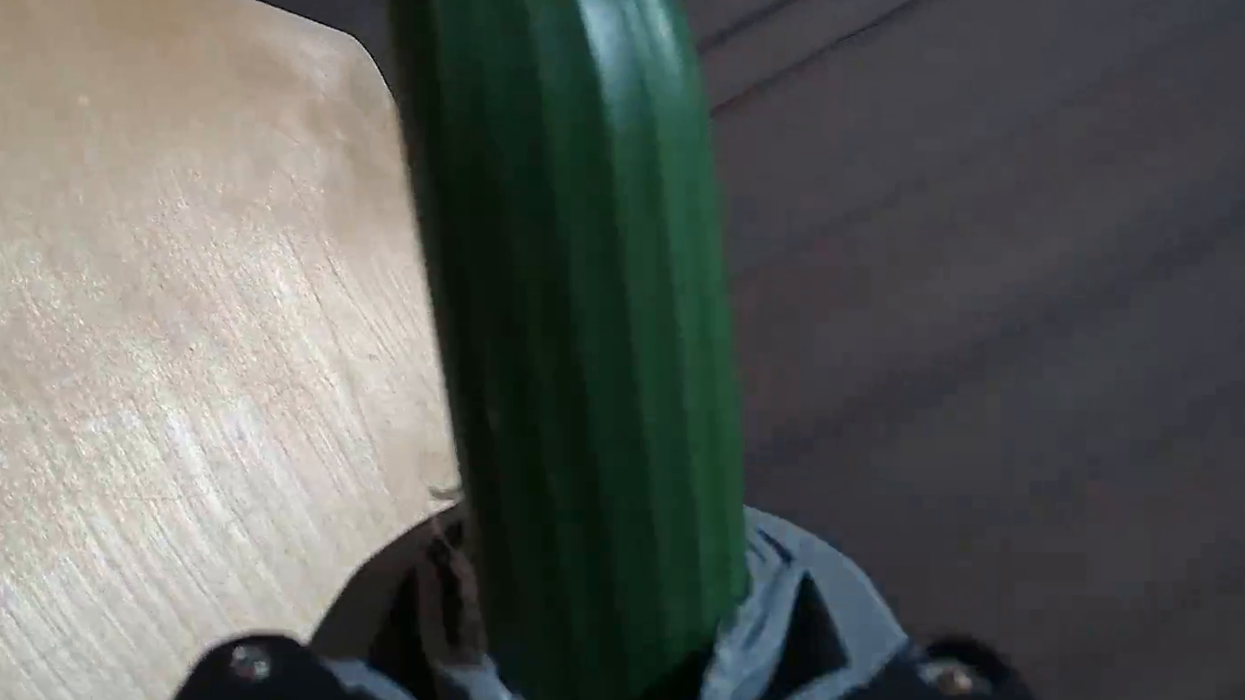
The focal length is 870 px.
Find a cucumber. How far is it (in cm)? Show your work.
Position in the image: (577, 294)
Opposite edges: (436, 337), (727, 287)
Size in the image = sqrt((727 - 436)^2 + (337 - 287)^2) = 295 px
Physical size: about 2.7 cm
Distance = focal length * physical size / size in the image = 870 * 2.7 / 295 = 8.0 cm
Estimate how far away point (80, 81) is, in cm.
24.7
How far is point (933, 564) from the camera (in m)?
1.141
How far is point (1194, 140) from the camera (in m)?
1.072
